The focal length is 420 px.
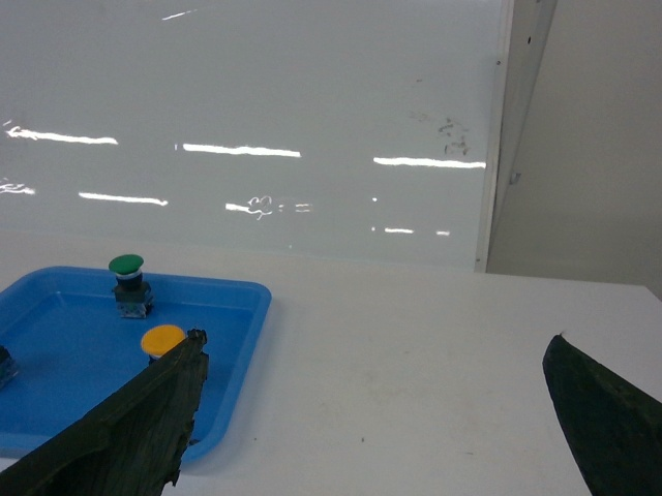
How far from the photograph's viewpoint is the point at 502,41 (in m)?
0.64

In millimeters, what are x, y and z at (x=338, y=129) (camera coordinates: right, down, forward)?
(-1, -209, 669)

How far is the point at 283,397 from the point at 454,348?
221 millimetres

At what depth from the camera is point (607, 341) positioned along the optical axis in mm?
539

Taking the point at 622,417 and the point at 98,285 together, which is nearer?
the point at 622,417

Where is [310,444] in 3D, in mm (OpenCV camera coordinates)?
(-27, 177, 386)

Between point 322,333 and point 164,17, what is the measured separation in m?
0.56

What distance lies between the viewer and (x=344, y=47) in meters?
0.64

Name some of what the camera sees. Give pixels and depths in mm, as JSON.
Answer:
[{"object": "tray", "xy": [246, 341], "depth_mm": 455}, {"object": "yellow button", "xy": [162, 339], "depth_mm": 385}]

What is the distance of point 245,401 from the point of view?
0.42m

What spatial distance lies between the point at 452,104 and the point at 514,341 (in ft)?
1.25

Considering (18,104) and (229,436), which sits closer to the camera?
(229,436)

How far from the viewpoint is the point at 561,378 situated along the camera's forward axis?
94mm

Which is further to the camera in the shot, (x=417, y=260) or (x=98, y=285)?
(x=417, y=260)

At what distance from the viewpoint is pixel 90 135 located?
68.9cm

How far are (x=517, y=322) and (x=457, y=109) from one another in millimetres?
349

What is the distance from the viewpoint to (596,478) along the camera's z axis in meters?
0.08

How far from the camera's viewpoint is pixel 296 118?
0.67m
